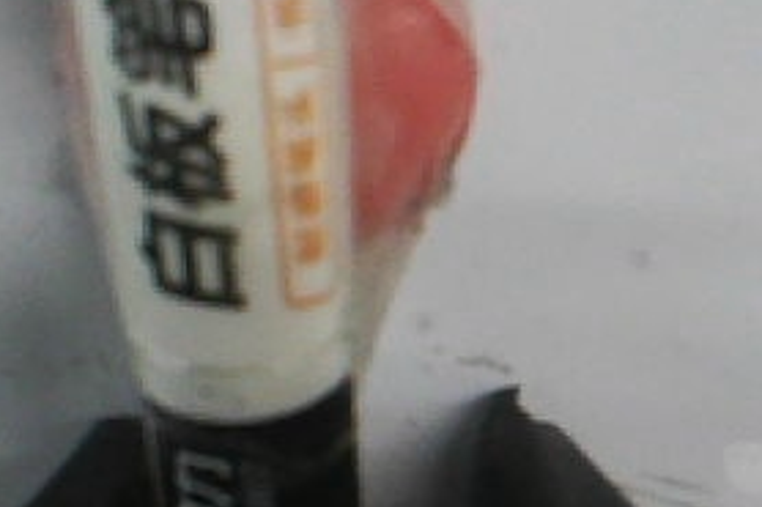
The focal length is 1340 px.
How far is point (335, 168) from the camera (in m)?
0.085
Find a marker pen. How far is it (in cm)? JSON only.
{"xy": [209, 61], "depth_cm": 7.8}
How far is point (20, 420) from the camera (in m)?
0.121
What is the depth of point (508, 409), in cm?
11.6
